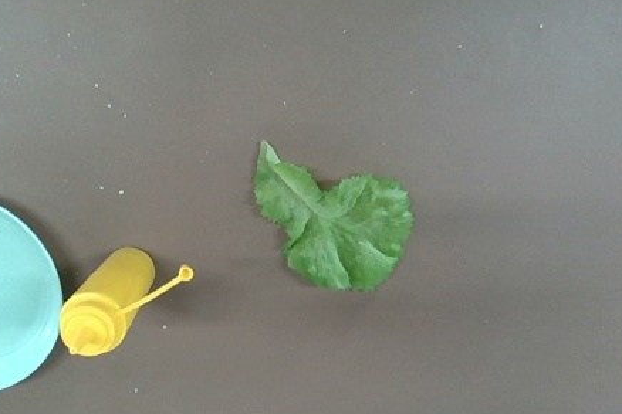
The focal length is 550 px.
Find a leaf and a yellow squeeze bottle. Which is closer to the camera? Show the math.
Leaf: at (351, 228), depth ≈ 51.0 cm
Yellow squeeze bottle: at (98, 314), depth ≈ 37.7 cm
Compare the depths: 37.7 < 51.0
Closer: yellow squeeze bottle
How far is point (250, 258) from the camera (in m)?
0.525
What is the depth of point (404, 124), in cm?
49.5
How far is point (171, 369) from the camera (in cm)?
55.3
